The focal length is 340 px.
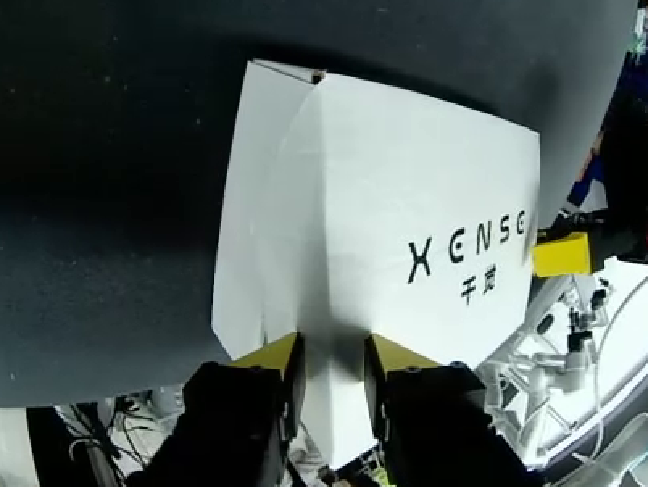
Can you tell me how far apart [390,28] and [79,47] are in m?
0.127

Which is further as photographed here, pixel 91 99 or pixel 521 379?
pixel 521 379

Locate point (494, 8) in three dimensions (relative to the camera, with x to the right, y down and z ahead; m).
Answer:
(0.103, -0.140, 0.151)

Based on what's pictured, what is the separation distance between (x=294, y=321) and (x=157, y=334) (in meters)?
0.094

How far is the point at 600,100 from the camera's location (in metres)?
0.380

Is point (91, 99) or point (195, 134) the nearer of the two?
point (91, 99)

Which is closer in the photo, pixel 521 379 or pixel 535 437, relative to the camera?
pixel 535 437

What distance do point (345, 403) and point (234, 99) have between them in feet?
0.414

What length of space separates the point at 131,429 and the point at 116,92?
1.295m

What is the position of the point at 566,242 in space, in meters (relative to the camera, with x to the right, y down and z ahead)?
(0.147, 0.003, 0.170)

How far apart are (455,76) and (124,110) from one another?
0.559 ft

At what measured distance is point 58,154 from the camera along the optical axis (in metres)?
0.088

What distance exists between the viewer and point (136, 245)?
5.03 inches

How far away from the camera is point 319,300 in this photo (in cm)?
11.1

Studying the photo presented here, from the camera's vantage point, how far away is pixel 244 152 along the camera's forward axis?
118mm

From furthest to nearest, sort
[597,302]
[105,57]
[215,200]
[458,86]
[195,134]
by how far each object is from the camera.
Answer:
1. [597,302]
2. [458,86]
3. [215,200]
4. [195,134]
5. [105,57]

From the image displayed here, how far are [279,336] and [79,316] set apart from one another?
99 millimetres

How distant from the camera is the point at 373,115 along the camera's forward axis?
0.322ft

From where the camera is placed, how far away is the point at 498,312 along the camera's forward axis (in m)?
0.211

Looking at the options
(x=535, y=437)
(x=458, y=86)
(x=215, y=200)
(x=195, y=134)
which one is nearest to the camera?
(x=195, y=134)

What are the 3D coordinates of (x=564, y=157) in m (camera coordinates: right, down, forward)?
(0.343, -0.115, 0.385)

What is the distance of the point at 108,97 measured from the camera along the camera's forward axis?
0.289 ft

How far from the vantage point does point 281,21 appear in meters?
0.104
